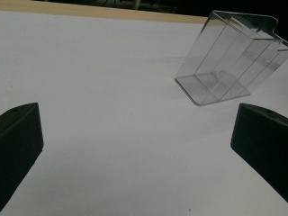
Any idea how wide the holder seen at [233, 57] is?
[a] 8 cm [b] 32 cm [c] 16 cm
c

